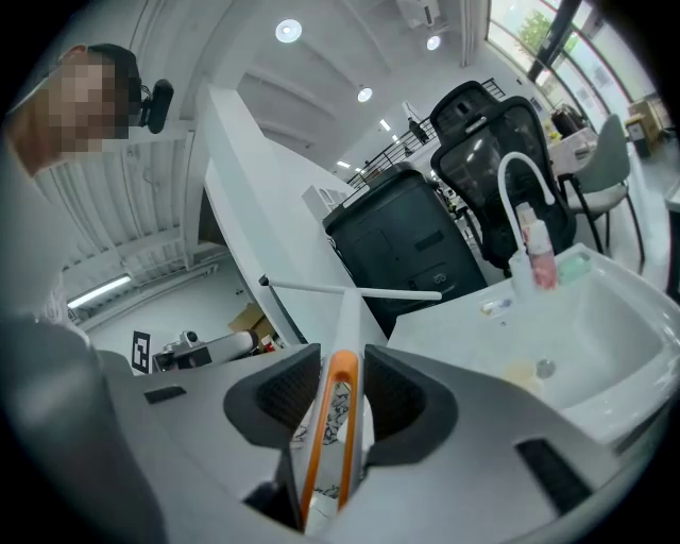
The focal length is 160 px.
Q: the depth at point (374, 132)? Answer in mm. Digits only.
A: 4475
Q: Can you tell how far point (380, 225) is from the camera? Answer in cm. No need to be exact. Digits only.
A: 63
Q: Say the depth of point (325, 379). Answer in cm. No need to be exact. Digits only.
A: 10
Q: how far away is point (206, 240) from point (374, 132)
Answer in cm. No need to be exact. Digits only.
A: 595
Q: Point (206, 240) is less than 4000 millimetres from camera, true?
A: Yes.
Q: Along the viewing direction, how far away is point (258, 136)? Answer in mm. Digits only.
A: 652
